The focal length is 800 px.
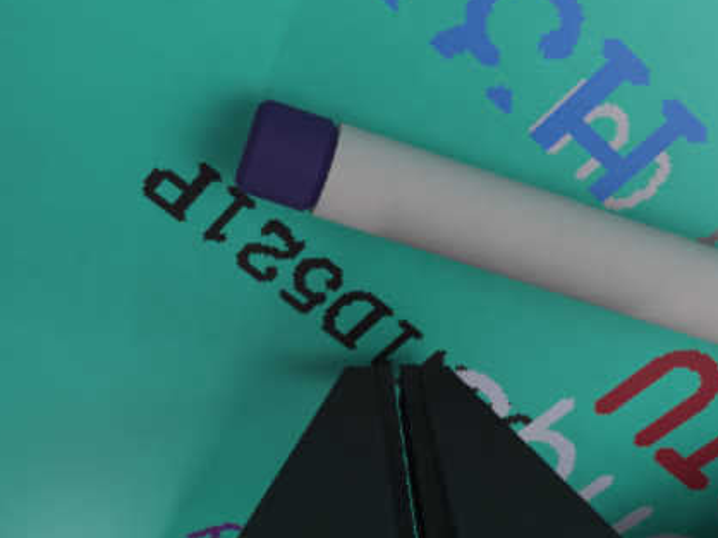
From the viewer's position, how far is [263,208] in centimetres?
10.0

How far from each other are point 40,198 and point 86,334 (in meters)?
0.021

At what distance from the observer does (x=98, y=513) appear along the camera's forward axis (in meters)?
0.126

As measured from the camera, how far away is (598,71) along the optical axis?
9.2 centimetres

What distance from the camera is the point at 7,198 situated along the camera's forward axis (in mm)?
99

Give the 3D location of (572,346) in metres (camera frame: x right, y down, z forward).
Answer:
(0.029, 0.010, 0.111)

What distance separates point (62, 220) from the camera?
0.100 m

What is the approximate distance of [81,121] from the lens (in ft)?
0.308

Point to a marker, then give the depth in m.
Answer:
(545, 239), 0.091 m

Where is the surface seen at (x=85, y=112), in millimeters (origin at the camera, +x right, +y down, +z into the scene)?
(-33, -19, 93)

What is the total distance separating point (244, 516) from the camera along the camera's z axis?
127 millimetres

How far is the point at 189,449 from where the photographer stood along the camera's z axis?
4.72 inches
